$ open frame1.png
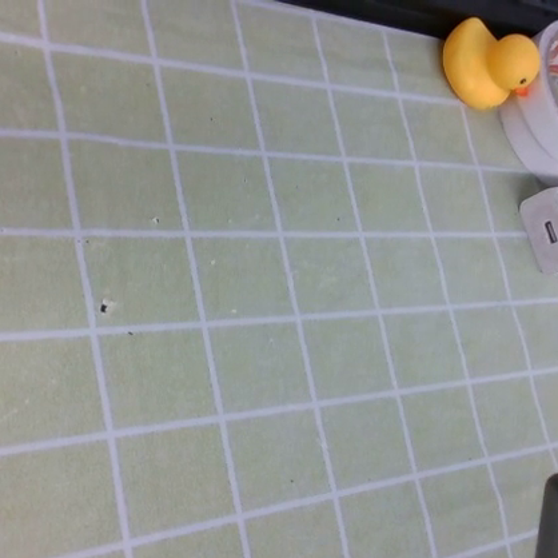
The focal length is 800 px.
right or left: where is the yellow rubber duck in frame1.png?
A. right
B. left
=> A.
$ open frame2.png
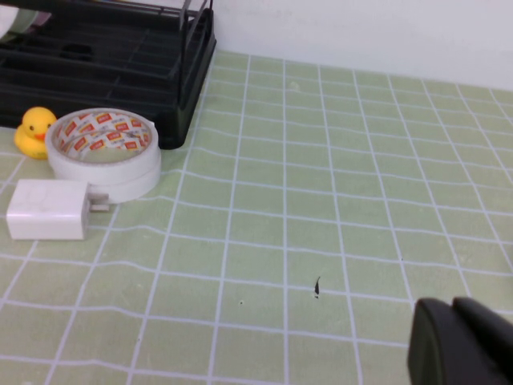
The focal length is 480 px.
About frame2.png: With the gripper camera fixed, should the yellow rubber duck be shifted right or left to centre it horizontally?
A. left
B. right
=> B.
